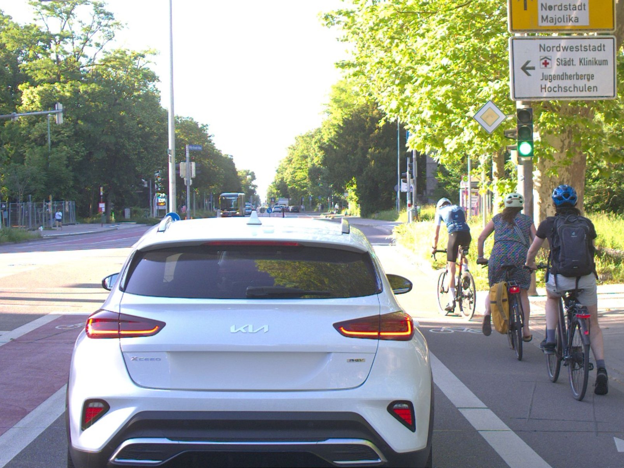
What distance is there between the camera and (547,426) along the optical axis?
985 centimetres

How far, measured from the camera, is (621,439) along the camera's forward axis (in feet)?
30.5

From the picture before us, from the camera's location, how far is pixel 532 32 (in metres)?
22.0

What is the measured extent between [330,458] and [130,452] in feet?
3.05

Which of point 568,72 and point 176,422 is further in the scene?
point 568,72

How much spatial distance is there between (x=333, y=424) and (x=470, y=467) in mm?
2233

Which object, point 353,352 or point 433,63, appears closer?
point 353,352

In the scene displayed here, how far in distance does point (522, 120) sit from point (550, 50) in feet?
4.61

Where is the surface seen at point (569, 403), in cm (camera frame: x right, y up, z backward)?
(210, -137, -1086)

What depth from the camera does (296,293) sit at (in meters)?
6.16

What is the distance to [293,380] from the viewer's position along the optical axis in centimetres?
610

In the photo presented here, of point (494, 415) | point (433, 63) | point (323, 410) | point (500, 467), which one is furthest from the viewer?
point (433, 63)

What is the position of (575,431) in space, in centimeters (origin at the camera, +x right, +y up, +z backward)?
(188, -140, -955)

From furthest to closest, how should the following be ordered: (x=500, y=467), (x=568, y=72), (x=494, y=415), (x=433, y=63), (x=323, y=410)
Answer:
(x=433, y=63)
(x=568, y=72)
(x=494, y=415)
(x=500, y=467)
(x=323, y=410)

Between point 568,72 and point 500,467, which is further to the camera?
point 568,72

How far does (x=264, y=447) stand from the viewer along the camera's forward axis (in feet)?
19.7

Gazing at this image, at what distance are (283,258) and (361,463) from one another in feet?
3.48

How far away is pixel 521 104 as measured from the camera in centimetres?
2400

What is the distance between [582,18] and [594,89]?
3.87 feet

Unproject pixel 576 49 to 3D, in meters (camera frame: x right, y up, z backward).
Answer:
(4.39, 3.03, -22.13)

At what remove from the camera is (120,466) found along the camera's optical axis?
6.06 m

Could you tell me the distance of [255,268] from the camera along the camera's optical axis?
641cm

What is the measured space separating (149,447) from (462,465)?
2706 mm
